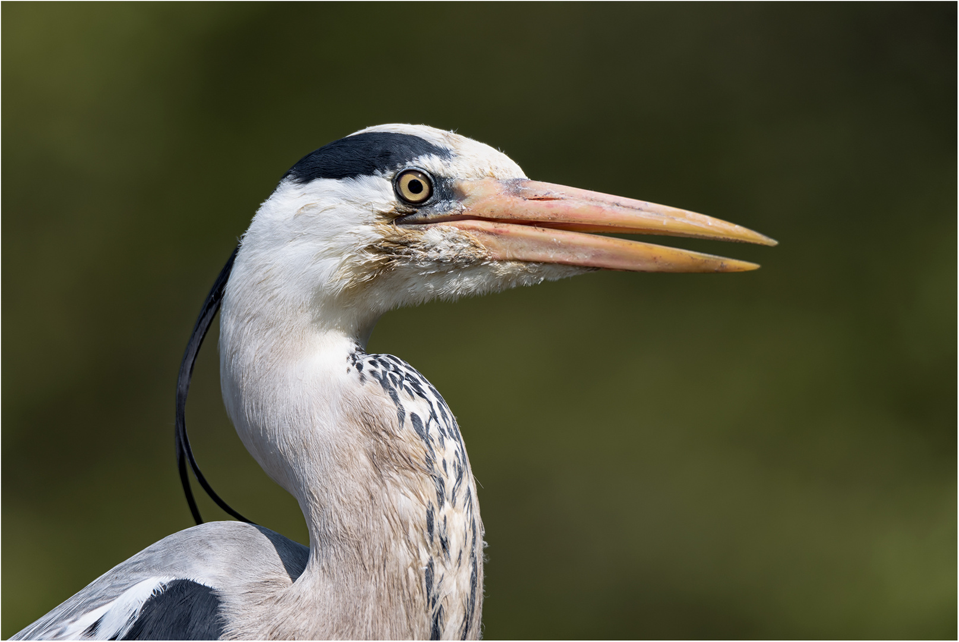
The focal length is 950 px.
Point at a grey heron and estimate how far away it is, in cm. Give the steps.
Pixel: (366, 401)
Edges: (204, 637), (515, 165)
Span in pixels = sqrt((515 - 204)^2 + (637 - 165)^2) = 565 px
True span ≈ 25.0 cm
Depth = focal length * true span / span in pixels = 950 * 25.0 / 565 = 42.0 cm
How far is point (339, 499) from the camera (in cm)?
40.7
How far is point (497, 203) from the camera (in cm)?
43.0
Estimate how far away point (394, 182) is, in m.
0.422
